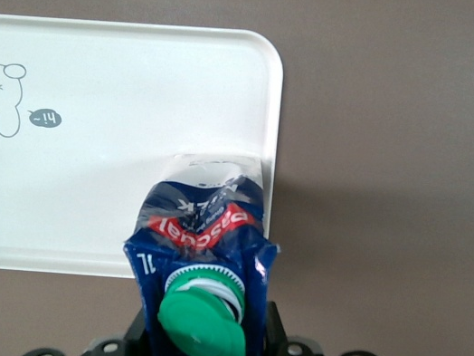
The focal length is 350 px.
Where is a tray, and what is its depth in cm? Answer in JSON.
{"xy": [69, 112], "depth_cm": 30.5}
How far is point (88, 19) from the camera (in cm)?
28.7
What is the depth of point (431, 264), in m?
0.330
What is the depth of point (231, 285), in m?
0.125
